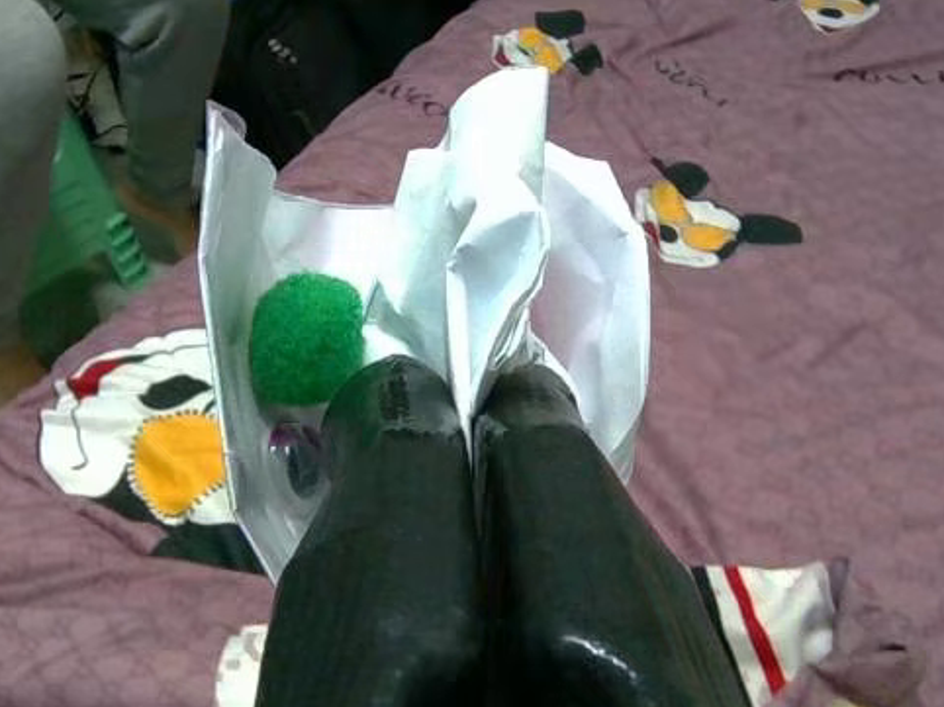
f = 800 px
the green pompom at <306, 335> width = 1.5 cm
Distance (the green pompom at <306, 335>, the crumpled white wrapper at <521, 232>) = 3.3 cm
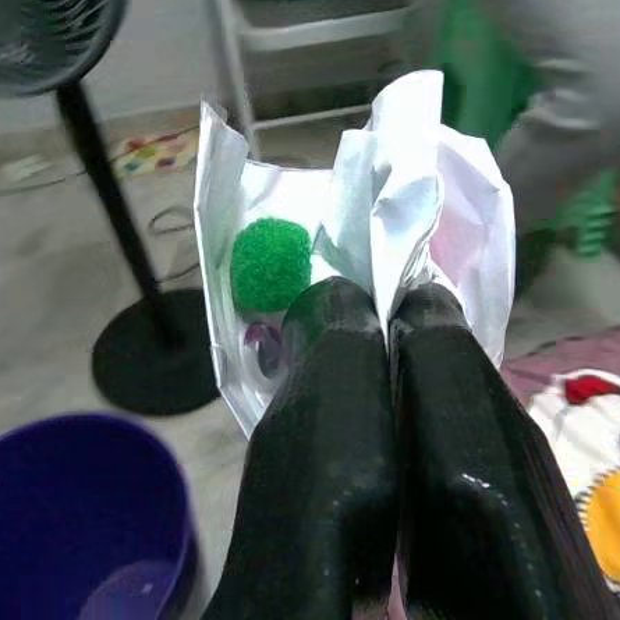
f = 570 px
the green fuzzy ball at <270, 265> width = 1.6 cm
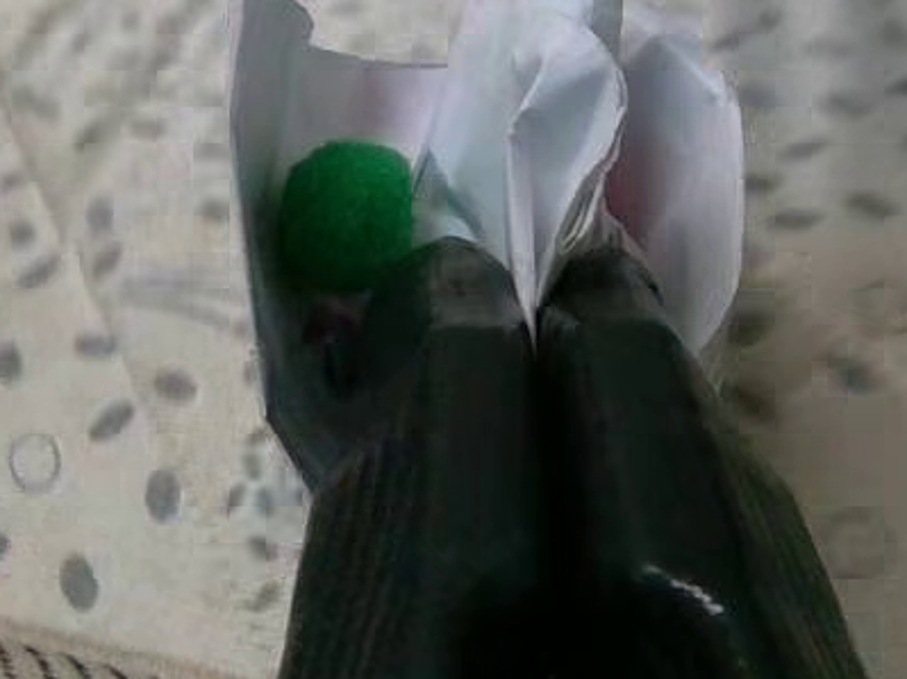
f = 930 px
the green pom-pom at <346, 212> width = 1.5 cm
